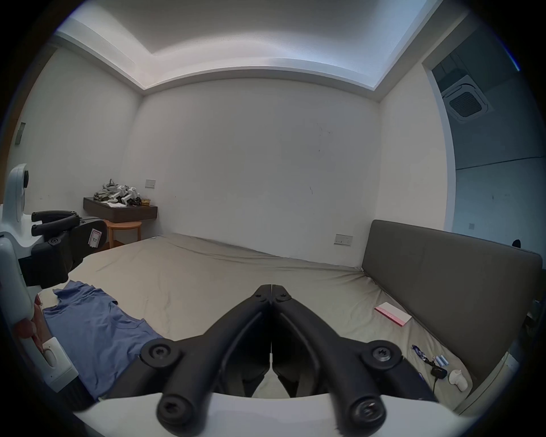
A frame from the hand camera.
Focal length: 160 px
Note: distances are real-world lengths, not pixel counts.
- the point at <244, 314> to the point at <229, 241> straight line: 1.49 m
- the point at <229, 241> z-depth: 1.50 m
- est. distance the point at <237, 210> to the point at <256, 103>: 1.11 m
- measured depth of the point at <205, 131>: 1.43 m
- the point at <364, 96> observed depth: 1.26 m
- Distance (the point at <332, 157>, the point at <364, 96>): 0.92 m
